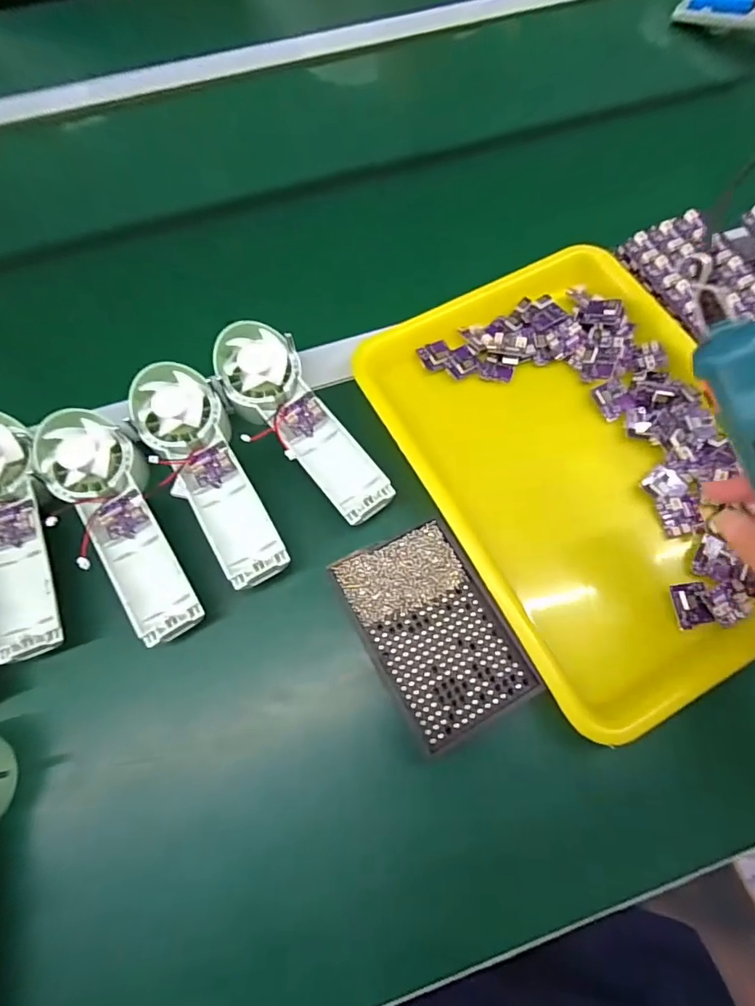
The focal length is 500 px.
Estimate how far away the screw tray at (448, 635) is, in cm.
33.3
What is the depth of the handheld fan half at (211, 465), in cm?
35.0
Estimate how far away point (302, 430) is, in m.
0.352
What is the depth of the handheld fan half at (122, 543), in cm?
34.5
